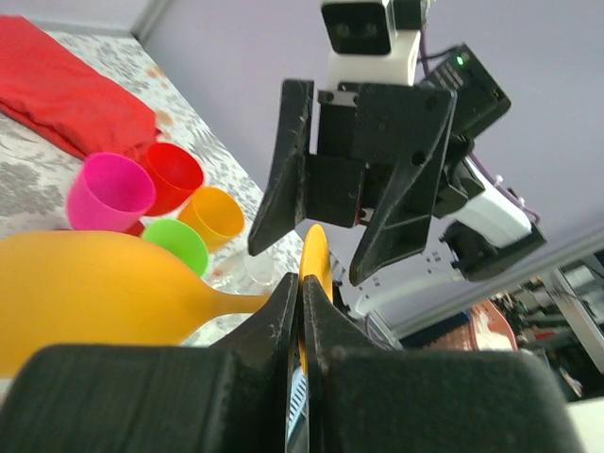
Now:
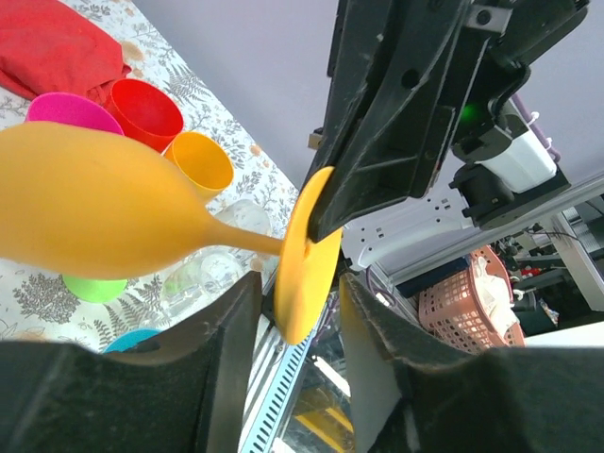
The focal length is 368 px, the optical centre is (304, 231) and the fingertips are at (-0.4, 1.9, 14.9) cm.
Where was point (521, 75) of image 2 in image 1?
[465, 147]
